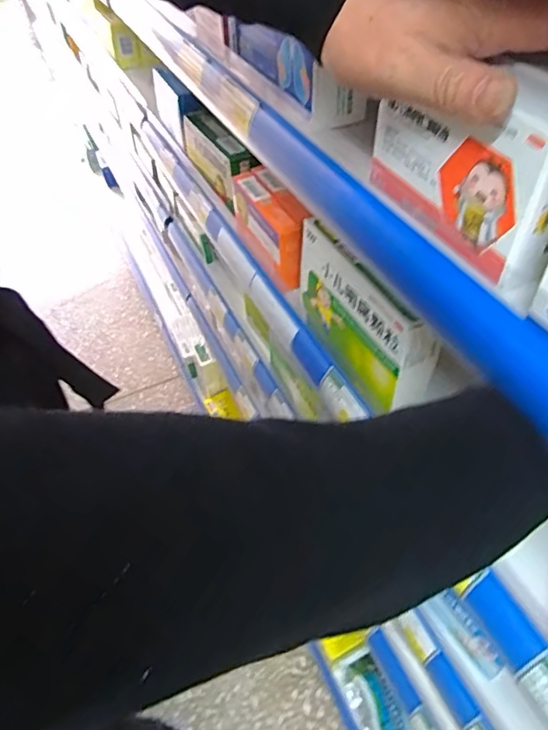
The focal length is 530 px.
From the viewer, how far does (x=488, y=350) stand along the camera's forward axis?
0.25 m

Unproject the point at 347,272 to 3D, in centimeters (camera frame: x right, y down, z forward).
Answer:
(5.9, -7.5, 41.9)

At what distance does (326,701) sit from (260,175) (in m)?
0.87

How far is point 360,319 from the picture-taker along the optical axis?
1.367ft

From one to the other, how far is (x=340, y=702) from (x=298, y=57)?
34.51 inches

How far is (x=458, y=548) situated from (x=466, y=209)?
0.529 ft

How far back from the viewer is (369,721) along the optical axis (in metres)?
0.81

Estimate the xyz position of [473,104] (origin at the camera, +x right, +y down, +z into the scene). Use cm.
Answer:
(8.5, -11.1, 21.4)

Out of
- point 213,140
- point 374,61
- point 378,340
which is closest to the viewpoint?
point 374,61

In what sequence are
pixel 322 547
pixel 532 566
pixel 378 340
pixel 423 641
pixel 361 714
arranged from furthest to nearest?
pixel 361 714 → pixel 423 641 → pixel 378 340 → pixel 532 566 → pixel 322 547

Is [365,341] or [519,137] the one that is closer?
[519,137]

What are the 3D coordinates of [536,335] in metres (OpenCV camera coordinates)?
(0.119, -0.014, 0.232)

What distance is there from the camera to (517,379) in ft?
0.79

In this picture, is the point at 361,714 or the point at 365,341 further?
the point at 361,714

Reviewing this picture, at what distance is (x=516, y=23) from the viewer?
227mm

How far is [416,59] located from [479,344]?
13.7 cm

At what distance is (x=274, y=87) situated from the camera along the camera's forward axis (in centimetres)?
40.4

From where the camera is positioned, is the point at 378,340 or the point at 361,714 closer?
the point at 378,340

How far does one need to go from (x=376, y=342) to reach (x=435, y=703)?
1.632ft

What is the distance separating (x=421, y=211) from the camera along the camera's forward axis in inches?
11.42

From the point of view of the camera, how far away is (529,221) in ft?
0.75

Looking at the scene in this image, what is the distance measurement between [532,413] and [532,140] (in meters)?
0.12

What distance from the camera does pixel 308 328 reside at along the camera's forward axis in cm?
52.1
